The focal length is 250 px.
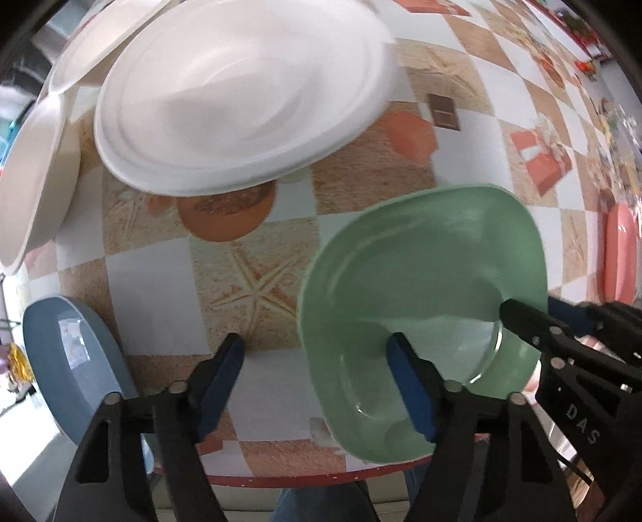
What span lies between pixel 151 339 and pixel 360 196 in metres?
0.128

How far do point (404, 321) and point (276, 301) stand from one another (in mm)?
61

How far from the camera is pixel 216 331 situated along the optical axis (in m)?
0.109

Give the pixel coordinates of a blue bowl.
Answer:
(72, 361)

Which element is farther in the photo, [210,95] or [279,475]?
[279,475]

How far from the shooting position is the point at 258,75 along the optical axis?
8.7 cm

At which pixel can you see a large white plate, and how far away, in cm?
(240, 100), 8.8 cm

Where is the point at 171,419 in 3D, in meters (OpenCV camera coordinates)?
(-0.043, 0.043, 0.053)

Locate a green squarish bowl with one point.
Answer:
(425, 289)

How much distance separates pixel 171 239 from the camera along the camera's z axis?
0.338 ft

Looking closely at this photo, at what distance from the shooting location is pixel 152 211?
0.101m

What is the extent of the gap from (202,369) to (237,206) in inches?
2.74

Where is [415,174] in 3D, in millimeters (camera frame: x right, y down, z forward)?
(47, -47, 105)

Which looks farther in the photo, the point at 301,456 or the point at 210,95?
the point at 301,456

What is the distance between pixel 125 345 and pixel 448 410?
158 mm

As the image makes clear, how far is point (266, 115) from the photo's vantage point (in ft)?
0.296

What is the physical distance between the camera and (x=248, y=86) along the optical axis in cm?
8.8

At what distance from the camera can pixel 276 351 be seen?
111 millimetres

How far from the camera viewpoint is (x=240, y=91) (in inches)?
3.45
